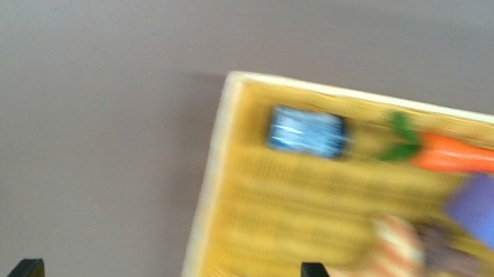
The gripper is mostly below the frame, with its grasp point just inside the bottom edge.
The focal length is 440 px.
Depth-wise, along the approach, the yellow wicker tray seen at (276, 210) lies in front of the fingers by 33.1 cm.
Projected onto the approach axis, the distance from the fingertips to the orange toy carrot seen at (436, 151) comes to 28.5 cm.
The off-center distance of the orange toy carrot seen at (436, 151) from the gripper centerline is 25.4 cm to the right.
The left-right offset of the yellow wicker tray seen at (276, 210) with respect to the end effector is 9.6 cm to the right.
